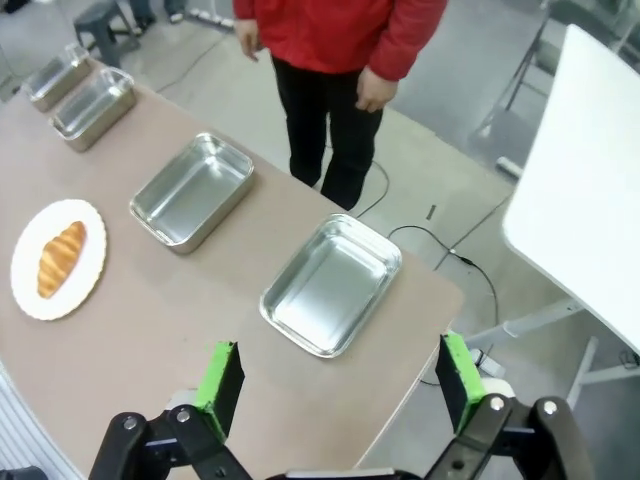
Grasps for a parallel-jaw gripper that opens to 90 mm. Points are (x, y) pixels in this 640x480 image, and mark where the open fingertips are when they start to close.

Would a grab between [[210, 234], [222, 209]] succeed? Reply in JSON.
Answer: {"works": false, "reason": "too_narrow"}

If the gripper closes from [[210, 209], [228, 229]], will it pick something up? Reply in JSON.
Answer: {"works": true}

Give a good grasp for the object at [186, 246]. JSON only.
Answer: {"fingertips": [[196, 220], [217, 244]]}

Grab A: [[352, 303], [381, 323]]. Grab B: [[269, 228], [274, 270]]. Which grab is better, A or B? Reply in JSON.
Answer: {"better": "A", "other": "misses"}

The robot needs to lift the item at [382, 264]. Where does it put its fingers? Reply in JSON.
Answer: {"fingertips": [[310, 224], [315, 266]]}

